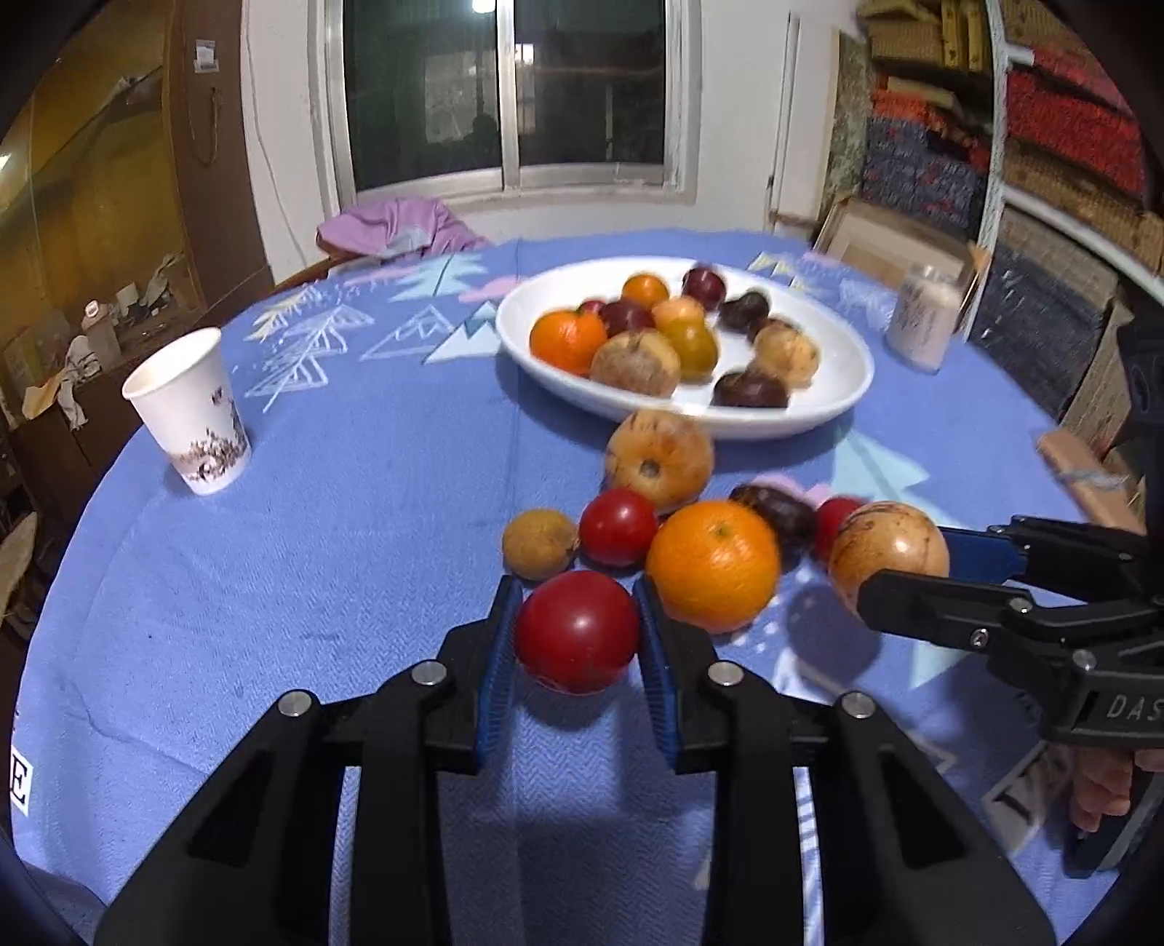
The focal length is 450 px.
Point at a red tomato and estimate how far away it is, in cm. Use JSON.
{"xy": [577, 630], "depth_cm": 9.9}
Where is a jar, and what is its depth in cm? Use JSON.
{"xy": [922, 330], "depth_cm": 29.4}
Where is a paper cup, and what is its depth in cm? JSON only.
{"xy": [191, 415], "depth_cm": 17.8}
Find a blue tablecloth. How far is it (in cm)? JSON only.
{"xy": [327, 554], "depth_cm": 18.0}
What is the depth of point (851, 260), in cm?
114.2
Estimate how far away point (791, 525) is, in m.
0.158
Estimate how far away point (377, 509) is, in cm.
20.1
